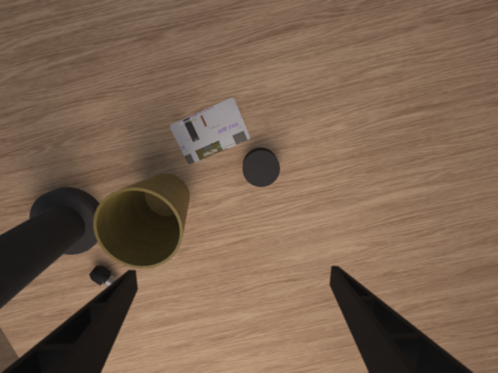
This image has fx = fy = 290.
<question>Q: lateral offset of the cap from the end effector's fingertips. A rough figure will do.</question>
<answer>3 cm to the right.</answer>
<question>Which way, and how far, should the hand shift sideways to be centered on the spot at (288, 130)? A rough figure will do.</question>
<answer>7 cm to the right.</answer>
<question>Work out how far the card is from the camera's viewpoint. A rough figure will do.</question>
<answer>Around 36 cm.</answer>
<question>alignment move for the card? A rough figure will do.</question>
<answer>3 cm to the left, 3 cm up.</answer>
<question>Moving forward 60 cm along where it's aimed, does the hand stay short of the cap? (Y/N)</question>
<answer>N.</answer>
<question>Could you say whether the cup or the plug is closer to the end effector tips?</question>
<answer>The cup.</answer>
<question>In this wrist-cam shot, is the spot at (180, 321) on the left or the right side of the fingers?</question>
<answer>Left.</answer>
